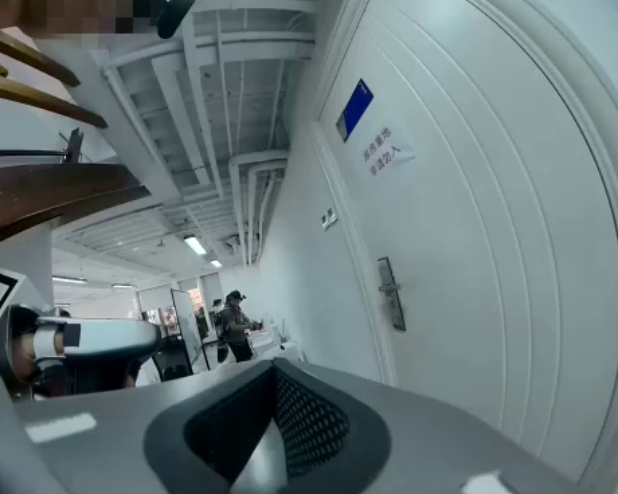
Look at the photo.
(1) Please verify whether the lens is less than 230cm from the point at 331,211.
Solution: yes
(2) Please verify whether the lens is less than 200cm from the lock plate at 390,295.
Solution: yes
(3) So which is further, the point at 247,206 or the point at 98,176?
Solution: the point at 247,206
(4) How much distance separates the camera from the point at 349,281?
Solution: about 122cm
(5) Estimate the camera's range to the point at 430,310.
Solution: about 69cm
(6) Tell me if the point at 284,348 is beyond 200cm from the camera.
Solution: yes
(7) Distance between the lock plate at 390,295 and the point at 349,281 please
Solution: about 35cm
